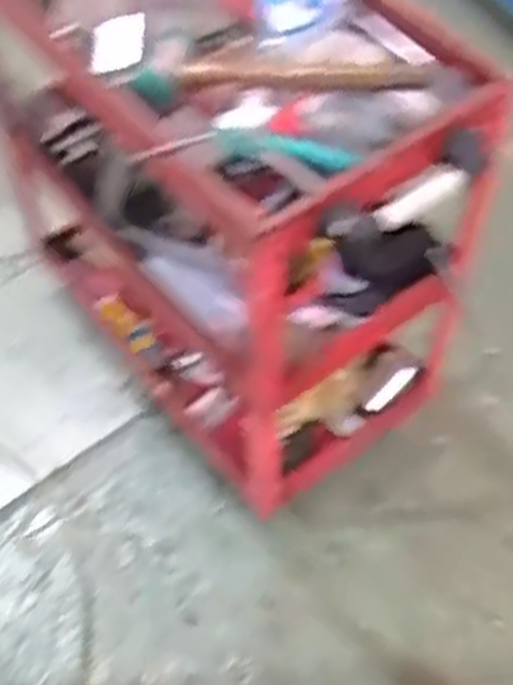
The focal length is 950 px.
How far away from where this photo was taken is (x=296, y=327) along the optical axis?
51.42 inches

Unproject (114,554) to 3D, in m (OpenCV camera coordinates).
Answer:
(-0.224, 0.335, 1.489)

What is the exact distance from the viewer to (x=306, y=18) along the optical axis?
3.653ft

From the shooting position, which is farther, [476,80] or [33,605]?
[33,605]

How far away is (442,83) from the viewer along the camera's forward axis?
1.08 metres

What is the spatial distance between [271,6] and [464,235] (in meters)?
0.37

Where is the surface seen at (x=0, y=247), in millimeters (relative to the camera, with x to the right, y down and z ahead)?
(-495, -182, 1869)

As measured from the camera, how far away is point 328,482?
1555 mm

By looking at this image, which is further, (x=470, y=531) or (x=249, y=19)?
(x=470, y=531)

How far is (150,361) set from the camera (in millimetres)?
1643

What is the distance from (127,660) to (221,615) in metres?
0.16

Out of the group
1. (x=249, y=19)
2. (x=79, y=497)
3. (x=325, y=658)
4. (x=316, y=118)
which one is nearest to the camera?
(x=316, y=118)

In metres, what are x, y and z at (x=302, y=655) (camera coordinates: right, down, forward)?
(0.069, 0.469, 1.400)

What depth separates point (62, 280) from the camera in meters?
1.78

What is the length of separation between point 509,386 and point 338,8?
0.75 m

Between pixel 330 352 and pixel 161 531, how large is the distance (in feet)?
1.45

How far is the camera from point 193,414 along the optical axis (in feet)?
4.98

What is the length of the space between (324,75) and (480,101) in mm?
176

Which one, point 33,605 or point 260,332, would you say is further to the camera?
point 33,605

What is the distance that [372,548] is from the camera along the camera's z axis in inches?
57.98

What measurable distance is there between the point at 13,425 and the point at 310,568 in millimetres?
595

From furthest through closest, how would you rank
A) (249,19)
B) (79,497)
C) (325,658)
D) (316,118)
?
1. (79,497)
2. (325,658)
3. (249,19)
4. (316,118)

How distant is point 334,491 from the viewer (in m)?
1.56
